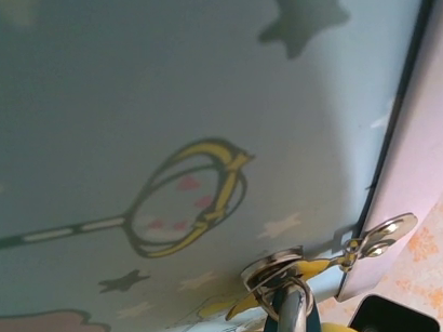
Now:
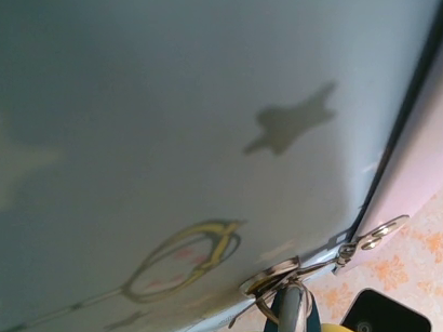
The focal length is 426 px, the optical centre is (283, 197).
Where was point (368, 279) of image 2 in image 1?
hidden
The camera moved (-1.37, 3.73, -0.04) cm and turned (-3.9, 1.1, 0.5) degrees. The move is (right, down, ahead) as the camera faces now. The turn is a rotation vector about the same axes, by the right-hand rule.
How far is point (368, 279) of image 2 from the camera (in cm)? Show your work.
Same point in image 1: hidden, so can't triangulate
Estimated depth: about 68.0 cm
